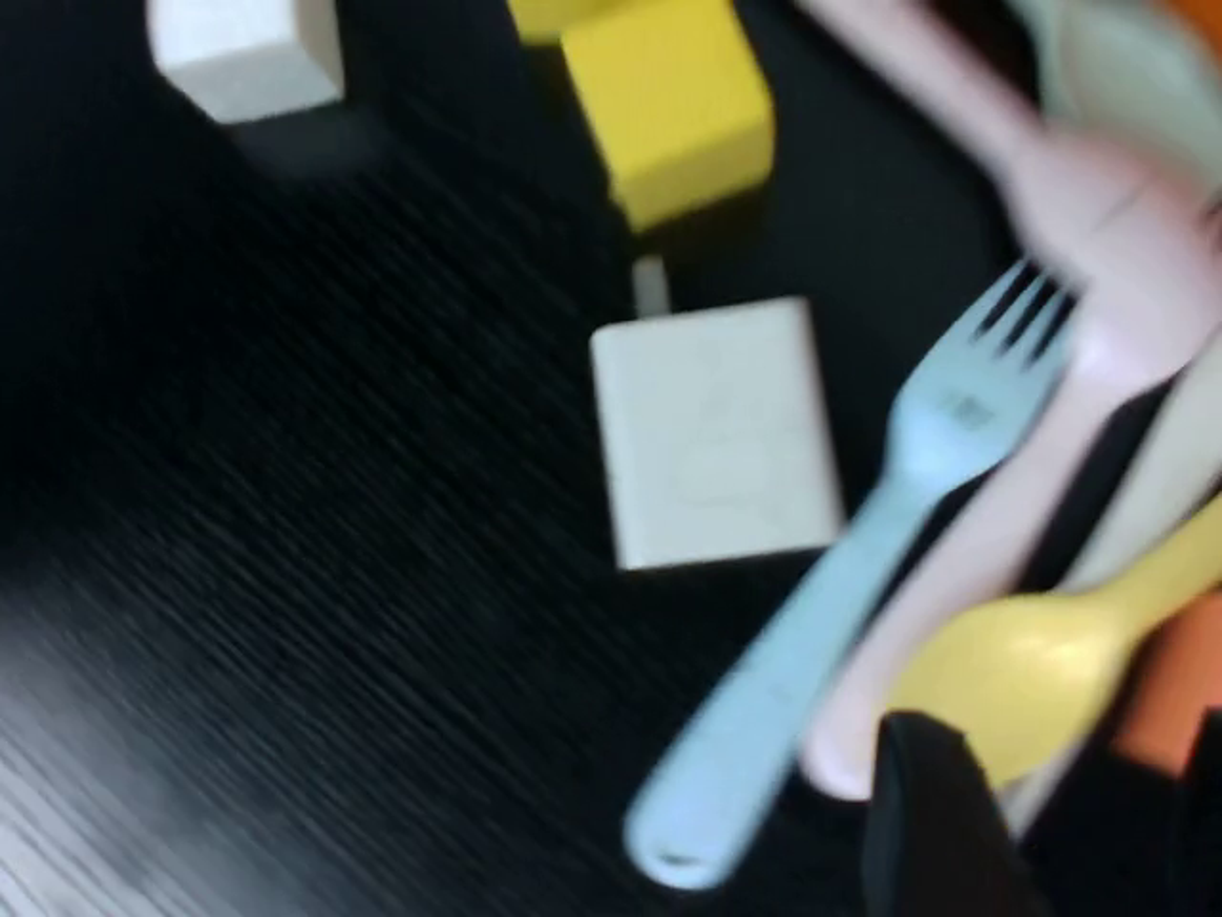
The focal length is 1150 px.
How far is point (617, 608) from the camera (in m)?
0.265
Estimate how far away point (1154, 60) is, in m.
0.258
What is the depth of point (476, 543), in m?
0.272
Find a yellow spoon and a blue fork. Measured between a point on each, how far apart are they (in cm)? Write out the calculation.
Yellow spoon: pixel (1012, 671), depth ≈ 23.6 cm
Blue fork: pixel (839, 593), depth ≈ 25.2 cm
Gap across the image ≈ 3.5 cm
Depth gap = 25.2 - 23.6 = 1.6 cm
Distance = √(gap across the image² + depth gap²) = √(3.5² + 1.6²) = 3.8 cm
